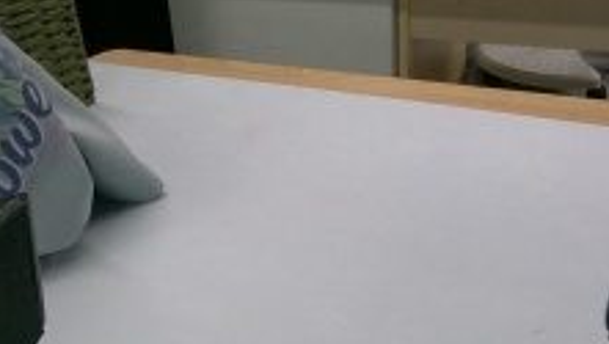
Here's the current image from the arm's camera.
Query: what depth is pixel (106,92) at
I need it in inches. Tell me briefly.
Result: Along the camera's viewing axis, pixel (106,92) is 22.5 in out.
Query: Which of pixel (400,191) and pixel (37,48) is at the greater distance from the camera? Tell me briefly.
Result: From the camera's viewpoint, the farther of pixel (400,191) and pixel (37,48) is pixel (37,48).
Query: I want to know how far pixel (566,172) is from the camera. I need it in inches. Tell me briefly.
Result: Pixel (566,172) lies at roughly 14.9 in from the camera.
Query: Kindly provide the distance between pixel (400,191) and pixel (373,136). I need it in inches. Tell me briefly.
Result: The direct distance between pixel (400,191) and pixel (373,136) works out to 3.1 in.
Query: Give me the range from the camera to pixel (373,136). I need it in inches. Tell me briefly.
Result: Pixel (373,136) has a depth from the camera of 17.4 in.
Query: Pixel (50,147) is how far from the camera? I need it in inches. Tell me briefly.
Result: The distance from the camera to pixel (50,147) is 11.8 in.
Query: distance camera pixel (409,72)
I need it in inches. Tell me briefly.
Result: From where the picture was taken, pixel (409,72) is about 66.1 in away.
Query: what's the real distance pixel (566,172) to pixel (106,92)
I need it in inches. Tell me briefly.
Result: The straight-line distance between pixel (566,172) and pixel (106,92) is 16.2 in.
